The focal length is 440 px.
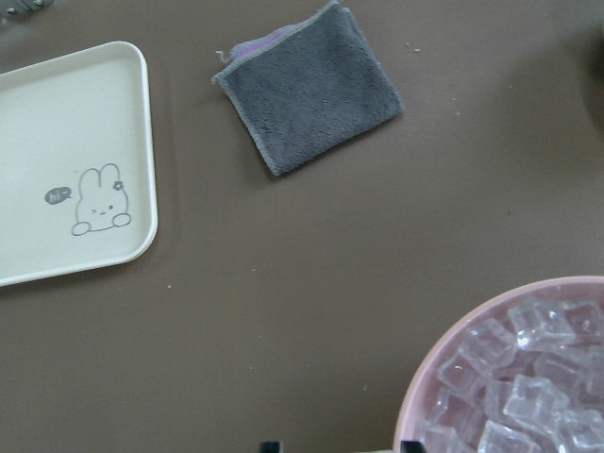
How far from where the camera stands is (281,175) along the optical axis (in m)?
0.371

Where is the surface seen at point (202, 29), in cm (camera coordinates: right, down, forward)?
(-9.8, -19.0, 42.4)

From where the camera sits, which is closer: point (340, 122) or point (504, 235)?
point (504, 235)

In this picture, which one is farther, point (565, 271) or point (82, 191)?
point (82, 191)

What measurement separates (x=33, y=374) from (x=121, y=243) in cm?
13.4

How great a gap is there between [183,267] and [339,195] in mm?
144

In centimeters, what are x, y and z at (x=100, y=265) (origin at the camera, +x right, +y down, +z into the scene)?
(-17.4, 3.5, 37.5)

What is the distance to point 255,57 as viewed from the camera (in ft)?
1.279

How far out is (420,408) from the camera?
0.254 m

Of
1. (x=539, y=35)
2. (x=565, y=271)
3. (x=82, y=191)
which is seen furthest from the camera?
(x=82, y=191)

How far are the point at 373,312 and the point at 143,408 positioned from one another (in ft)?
0.648

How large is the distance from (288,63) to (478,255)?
22.6 centimetres

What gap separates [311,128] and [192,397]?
0.235 m

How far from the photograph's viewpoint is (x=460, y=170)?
34.1 centimetres

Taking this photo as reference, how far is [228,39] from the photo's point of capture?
0.415m

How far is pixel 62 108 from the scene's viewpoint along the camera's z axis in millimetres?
435

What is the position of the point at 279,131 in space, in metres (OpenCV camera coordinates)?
(-0.020, -0.079, 0.368)

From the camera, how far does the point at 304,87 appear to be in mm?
375

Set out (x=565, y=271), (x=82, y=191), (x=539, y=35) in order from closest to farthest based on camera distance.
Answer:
(x=565, y=271)
(x=539, y=35)
(x=82, y=191)

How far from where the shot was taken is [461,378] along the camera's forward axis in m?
0.255

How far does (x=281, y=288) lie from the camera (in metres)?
0.348

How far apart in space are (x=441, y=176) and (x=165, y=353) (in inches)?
10.34

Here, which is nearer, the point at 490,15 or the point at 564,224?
the point at 564,224
